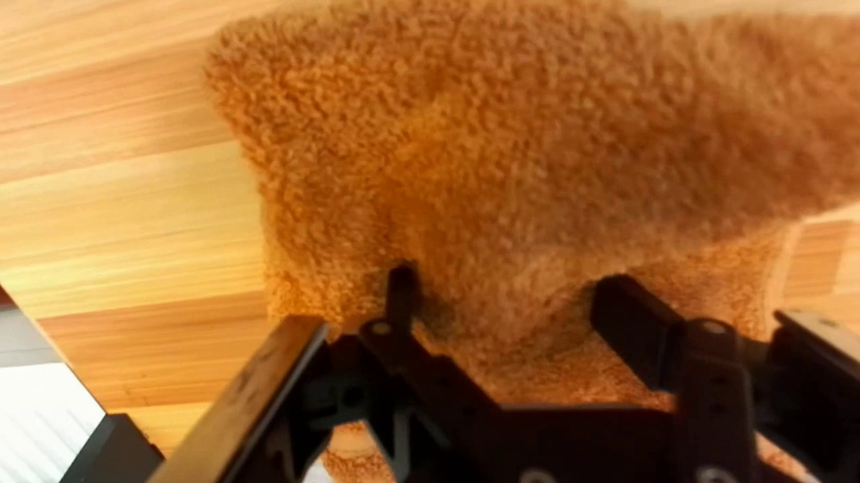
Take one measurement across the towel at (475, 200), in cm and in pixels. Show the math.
Physical span ≈ 16.2 cm
Edge pixels: (260, 195), (830, 209)
Apparent span = sqrt((830 - 260)^2 + (209 - 195)^2) = 570 px
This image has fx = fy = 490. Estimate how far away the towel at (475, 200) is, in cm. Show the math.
Distance = focal length * physical span / apparent span = 490 * 16.2 / 570 = 13.9 cm
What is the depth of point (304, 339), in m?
0.114
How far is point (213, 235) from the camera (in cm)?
17.6
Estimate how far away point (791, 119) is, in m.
0.124
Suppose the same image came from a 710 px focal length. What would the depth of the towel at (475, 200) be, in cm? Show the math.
Distance = focal length * physical span / apparent span = 710 * 16.2 / 570 = 20.2 cm
